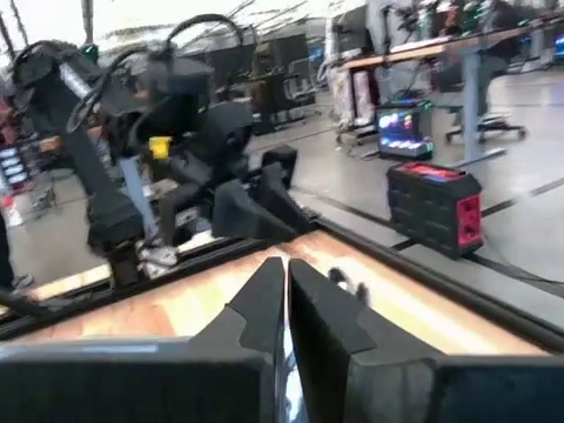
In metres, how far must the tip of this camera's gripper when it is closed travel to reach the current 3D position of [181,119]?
0.319

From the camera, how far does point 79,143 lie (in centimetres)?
56.2

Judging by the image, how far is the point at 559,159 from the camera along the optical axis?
2.890 m

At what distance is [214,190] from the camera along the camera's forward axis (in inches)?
13.82

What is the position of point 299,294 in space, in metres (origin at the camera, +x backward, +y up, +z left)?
(-0.086, -0.018, -0.004)

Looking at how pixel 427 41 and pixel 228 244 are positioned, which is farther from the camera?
pixel 427 41

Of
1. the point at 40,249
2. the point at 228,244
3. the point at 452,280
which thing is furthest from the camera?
the point at 40,249

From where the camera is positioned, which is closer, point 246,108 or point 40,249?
point 246,108

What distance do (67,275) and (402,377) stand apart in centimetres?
276.0

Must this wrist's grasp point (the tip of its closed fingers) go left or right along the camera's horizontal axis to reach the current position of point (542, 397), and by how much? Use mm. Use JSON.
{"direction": "right", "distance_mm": 22}

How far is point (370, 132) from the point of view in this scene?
4430 millimetres

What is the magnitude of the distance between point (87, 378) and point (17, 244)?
12.404ft

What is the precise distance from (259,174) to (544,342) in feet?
1.059

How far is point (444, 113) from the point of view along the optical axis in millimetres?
3650

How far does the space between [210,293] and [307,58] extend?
4.933 meters

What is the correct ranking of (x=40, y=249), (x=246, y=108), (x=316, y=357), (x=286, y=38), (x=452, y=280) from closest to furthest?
(x=316, y=357)
(x=246, y=108)
(x=452, y=280)
(x=40, y=249)
(x=286, y=38)

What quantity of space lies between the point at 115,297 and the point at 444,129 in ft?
12.095

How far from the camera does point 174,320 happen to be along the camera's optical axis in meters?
0.540

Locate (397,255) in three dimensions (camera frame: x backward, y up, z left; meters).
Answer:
(-0.587, -0.066, -0.171)

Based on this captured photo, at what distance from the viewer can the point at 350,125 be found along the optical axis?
4.539 meters

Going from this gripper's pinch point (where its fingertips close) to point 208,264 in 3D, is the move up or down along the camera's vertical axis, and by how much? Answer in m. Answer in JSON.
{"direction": "down", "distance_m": 0.077}

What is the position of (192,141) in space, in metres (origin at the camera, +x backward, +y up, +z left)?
(-0.382, 0.071, 0.092)

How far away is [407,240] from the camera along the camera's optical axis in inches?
85.27

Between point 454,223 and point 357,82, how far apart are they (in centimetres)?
295.3

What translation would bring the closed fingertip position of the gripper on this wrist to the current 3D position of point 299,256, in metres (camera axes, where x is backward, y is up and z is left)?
(-0.552, -0.059, -0.026)

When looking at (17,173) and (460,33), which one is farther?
(460,33)

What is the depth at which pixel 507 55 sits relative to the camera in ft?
9.974
